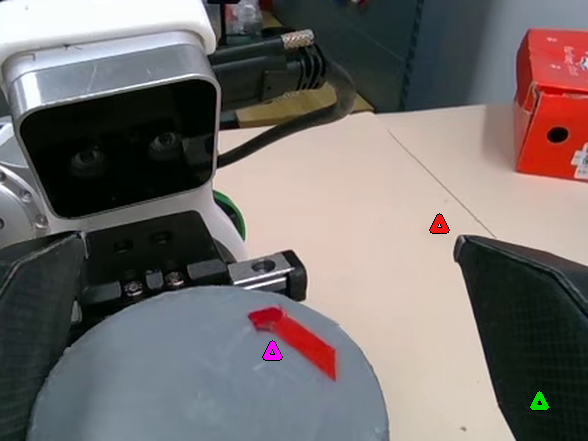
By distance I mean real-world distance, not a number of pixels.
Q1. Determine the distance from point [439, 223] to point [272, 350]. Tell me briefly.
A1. It comes to 17.8in.

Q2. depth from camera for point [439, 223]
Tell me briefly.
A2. Looks like 19.9in.

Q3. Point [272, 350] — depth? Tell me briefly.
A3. Around 3.0in.

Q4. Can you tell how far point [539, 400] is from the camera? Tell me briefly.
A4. Around 3.0in.

